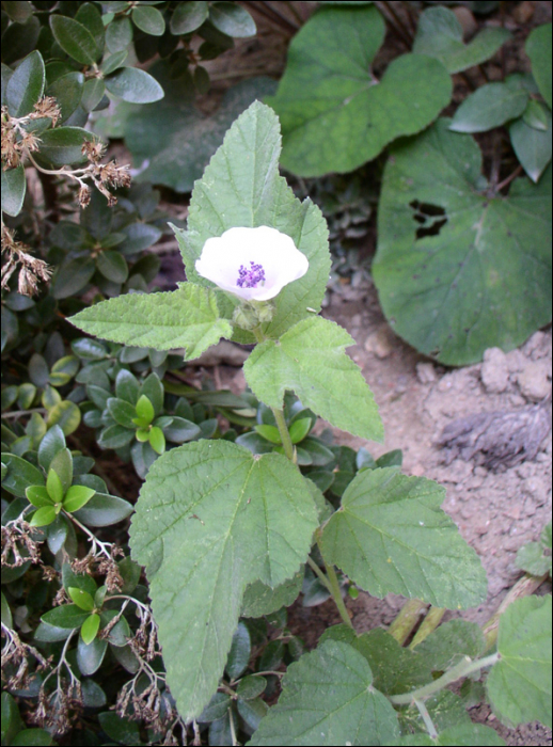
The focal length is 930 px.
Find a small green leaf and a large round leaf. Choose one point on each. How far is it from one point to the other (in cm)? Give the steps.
Small green leaf: at (401, 542), depth ~ 31.5 cm
Large round leaf: at (351, 93), depth ~ 51.5 cm
Offset in the image plane ~ 21.1 cm
Depth offset = 51.5 - 31.5 = 20.0 cm
Distance = sqrt(offset in the image plane**2 + depth offset**2) = sqrt(21.1**2 + 20.0**2) = 29.1 cm
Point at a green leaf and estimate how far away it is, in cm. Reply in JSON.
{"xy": [214, 550], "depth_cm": 29.3}
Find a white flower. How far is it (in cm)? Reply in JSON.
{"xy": [252, 261], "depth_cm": 28.5}
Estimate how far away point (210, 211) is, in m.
0.310
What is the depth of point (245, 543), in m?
0.293
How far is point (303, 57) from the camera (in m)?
0.517
